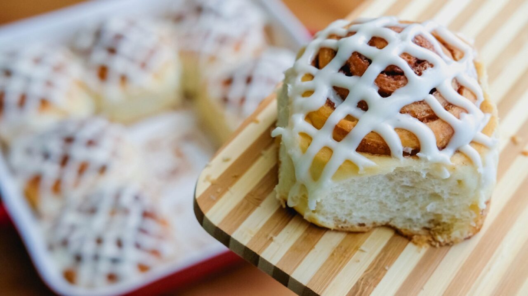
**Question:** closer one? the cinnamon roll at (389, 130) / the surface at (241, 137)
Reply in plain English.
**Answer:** The cinnamon roll at (389, 130), it seems.

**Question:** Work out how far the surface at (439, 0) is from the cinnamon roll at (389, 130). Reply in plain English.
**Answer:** The distance is about 4.5 inches.

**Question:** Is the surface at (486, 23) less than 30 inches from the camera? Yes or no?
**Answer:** Yes

